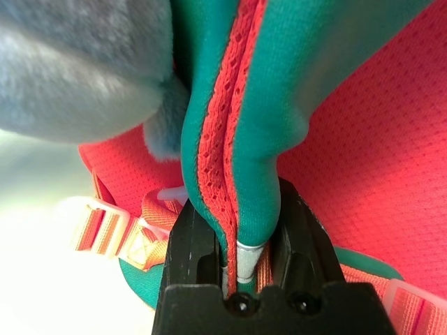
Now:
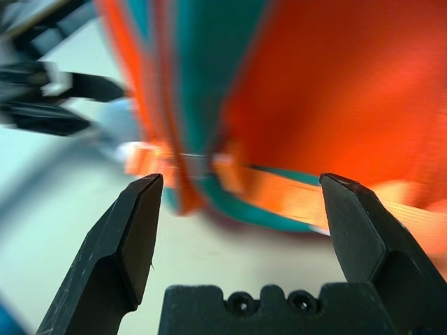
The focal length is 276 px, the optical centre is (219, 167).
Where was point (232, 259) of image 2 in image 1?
out of view
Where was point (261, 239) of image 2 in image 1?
hidden
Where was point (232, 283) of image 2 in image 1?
out of view
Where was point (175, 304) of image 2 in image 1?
on the gripper
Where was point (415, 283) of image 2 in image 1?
on the gripper
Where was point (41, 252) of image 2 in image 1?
out of view
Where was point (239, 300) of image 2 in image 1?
on the gripper
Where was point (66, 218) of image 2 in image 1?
out of view
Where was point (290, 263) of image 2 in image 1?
out of view
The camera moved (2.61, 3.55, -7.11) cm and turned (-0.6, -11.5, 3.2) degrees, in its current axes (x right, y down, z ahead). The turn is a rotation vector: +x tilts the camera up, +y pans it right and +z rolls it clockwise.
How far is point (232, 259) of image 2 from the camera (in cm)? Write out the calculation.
Same point in image 1: out of view, so can't triangulate
Depth ≈ 23.8 cm
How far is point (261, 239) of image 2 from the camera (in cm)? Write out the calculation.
Same point in image 1: hidden, so can't triangulate
Depth ≈ 24.3 cm
